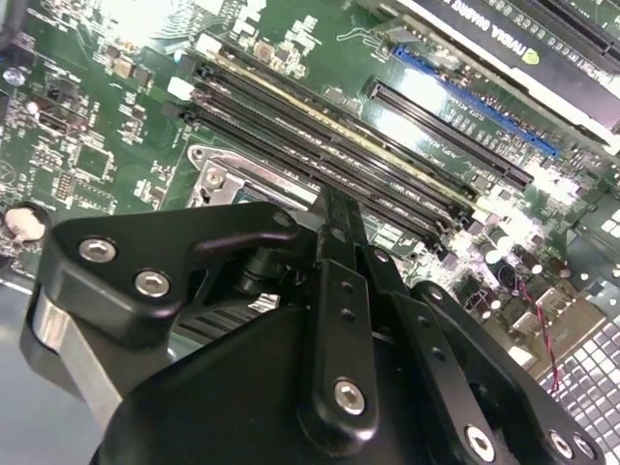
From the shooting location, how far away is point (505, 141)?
0.609 feet

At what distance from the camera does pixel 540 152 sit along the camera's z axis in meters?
0.187

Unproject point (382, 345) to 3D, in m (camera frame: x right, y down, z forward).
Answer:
(0.017, 0.027, 0.091)

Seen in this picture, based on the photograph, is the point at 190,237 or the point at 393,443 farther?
the point at 190,237

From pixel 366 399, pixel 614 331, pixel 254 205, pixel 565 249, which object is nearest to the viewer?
pixel 366 399

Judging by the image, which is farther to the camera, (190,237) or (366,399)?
(190,237)

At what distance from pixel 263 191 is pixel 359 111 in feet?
0.201

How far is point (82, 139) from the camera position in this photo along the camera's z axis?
0.617ft

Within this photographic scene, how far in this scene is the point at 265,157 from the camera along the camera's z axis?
187 mm

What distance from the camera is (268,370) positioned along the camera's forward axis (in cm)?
6.9

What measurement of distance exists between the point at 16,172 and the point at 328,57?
0.169 metres

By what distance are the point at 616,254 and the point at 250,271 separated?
176mm

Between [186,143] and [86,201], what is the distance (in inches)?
2.60

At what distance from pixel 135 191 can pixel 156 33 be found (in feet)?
0.255

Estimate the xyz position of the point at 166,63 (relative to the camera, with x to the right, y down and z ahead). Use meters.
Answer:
(-0.064, -0.076, 0.172)

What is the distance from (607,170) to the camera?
7.38 inches

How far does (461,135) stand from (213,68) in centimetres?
11.5

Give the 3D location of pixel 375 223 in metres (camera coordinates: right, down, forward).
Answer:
(0.036, -0.004, 0.206)

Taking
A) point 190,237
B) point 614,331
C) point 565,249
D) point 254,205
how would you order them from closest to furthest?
point 190,237 < point 254,205 < point 614,331 < point 565,249

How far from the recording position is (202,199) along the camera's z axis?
196mm

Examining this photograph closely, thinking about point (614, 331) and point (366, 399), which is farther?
point (614, 331)

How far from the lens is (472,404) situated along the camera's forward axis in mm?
74

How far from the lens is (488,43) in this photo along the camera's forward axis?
0.103 metres
